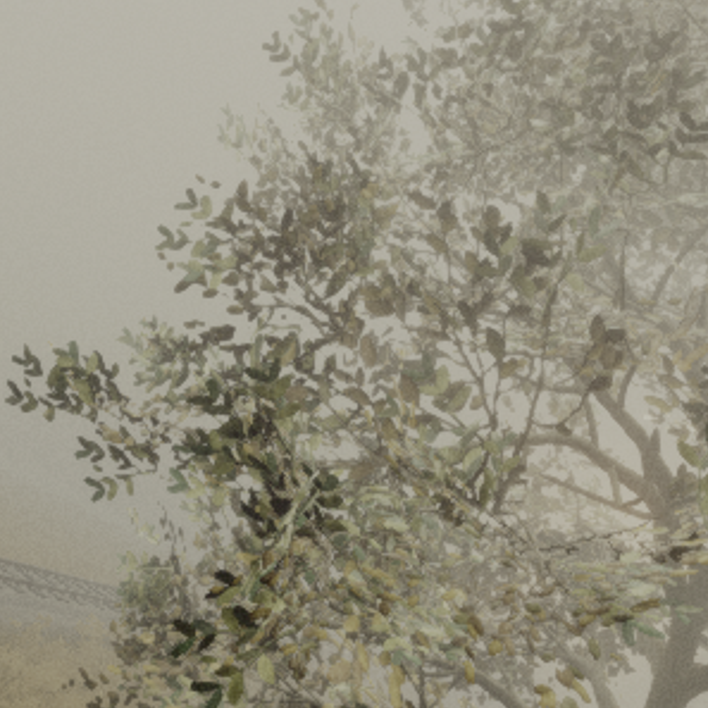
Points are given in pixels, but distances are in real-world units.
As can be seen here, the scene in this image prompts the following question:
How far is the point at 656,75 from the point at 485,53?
4.81 feet

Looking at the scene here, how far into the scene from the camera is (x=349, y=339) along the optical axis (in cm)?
674

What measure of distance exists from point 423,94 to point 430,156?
68 centimetres

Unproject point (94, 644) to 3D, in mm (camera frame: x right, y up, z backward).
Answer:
(-6922, -7489, -19812)

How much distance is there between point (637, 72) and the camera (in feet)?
25.2

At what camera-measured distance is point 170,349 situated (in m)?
7.98

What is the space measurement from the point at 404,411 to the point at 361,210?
1770 mm

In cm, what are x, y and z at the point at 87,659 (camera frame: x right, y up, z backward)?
(-696, -770, -1941)

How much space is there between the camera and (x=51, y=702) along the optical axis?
580 inches

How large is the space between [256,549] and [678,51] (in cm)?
636

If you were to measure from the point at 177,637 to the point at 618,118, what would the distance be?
26.9ft

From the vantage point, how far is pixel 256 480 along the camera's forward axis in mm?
6643

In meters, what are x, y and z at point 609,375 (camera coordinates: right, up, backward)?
(1.99, -0.13, -6.64)

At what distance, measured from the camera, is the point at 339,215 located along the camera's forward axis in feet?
20.1

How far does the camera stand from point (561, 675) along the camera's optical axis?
4.96 metres

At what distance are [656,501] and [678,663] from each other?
219 cm

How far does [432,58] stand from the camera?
1008 centimetres
